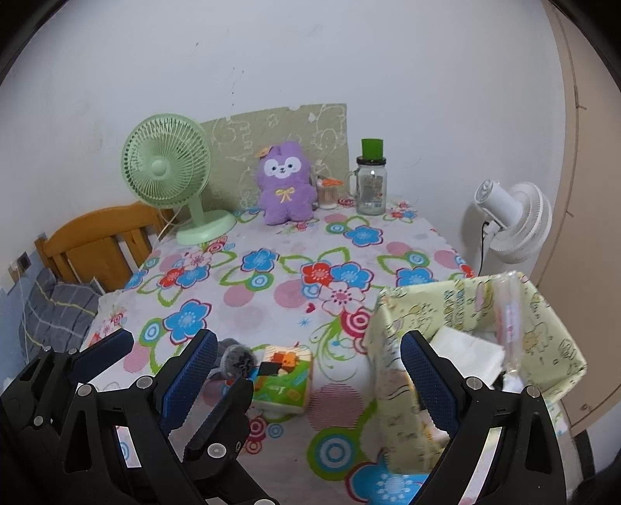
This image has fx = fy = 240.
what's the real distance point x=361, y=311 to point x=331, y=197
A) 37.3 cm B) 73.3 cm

A) 37.3 cm

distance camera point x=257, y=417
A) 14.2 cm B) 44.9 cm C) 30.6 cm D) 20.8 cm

D) 20.8 cm

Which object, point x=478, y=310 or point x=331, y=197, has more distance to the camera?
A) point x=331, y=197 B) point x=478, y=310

A) point x=331, y=197

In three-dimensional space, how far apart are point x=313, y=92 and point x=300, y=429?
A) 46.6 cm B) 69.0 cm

B) 69.0 cm

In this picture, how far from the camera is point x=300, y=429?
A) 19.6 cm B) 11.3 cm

A) 19.6 cm

